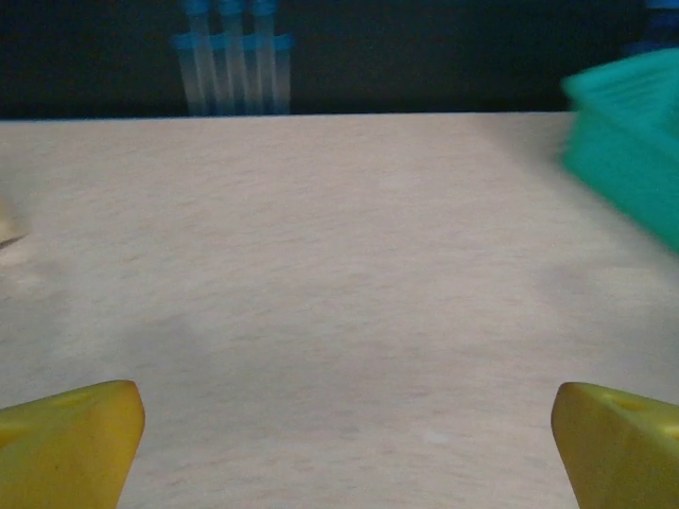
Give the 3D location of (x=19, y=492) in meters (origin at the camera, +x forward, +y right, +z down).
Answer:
(0.061, -0.048, 0.036)

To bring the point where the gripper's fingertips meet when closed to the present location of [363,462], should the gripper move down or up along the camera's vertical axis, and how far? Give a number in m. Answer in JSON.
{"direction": "down", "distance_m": 0.111}

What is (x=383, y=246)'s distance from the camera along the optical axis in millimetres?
414

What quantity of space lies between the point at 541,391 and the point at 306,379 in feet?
0.621

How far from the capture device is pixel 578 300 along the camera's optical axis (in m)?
0.392

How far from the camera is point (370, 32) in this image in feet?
1.649

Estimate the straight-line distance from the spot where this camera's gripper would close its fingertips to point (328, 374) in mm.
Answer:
239

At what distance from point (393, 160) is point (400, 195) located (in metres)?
0.062

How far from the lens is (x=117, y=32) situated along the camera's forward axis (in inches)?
17.85

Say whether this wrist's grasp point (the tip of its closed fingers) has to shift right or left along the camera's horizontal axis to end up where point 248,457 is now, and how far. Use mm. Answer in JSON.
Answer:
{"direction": "left", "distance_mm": 63}

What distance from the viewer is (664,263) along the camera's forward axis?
43.4 centimetres

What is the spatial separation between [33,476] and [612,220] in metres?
0.548

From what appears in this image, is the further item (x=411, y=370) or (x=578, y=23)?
(x=578, y=23)

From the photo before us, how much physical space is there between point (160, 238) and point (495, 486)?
1.146 ft

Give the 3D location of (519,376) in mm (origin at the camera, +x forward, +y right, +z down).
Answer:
(336, 147, 101)

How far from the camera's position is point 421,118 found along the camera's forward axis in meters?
0.569

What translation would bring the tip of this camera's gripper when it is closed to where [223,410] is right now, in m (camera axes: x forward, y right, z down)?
(0.206, -0.086, 0.080)

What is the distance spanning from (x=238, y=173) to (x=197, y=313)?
18.2 cm

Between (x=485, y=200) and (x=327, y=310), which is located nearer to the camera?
(x=327, y=310)

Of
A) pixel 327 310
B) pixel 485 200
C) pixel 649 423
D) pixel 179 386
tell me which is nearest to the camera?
pixel 649 423

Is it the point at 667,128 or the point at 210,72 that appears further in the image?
the point at 667,128

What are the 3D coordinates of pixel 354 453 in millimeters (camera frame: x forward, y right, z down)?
(289, 11, 140)

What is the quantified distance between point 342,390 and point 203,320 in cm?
12.9

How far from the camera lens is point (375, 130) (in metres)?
0.539

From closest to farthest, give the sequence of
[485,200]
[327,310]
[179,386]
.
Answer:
[179,386] → [327,310] → [485,200]

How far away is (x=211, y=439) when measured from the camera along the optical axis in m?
0.286

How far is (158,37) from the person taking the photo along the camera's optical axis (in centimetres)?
46.5
